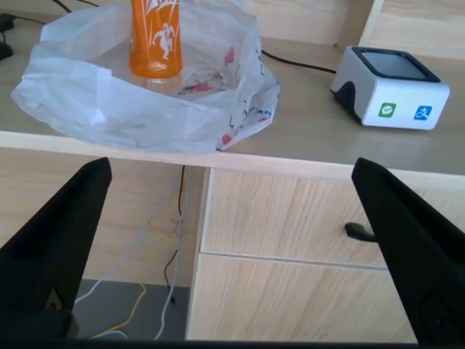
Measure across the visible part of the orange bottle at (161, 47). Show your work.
Real span ≈ 6.1 cm
Edge pixels: (131, 47), (181, 47)
Span in the image = 181 − 131 = 50 px
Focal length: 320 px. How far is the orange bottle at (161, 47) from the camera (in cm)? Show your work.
Distance from the camera = focal length × real span / span in the image = 320 × 6.1 / 50 = 39.0 cm
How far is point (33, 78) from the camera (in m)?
0.195
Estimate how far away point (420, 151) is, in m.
0.347
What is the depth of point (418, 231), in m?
0.088
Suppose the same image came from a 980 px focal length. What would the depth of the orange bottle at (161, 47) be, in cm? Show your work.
Distance from the camera = focal length × real span / span in the image = 980 × 6.1 / 50 = 119.6 cm
